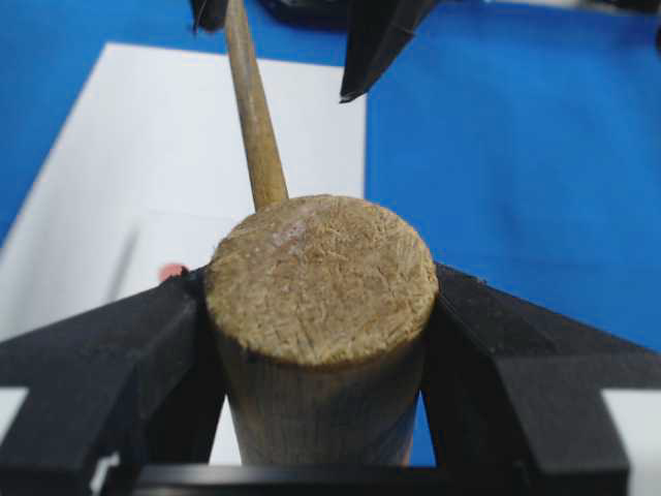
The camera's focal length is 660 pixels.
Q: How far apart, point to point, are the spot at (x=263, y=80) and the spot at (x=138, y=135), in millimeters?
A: 118mm.
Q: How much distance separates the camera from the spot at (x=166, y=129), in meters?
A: 0.493m.
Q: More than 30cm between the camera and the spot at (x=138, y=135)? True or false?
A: True.
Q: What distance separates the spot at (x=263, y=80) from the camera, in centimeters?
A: 54.2cm.
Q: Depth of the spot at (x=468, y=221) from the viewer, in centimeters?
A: 44.7cm.
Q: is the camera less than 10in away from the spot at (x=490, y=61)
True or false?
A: False.
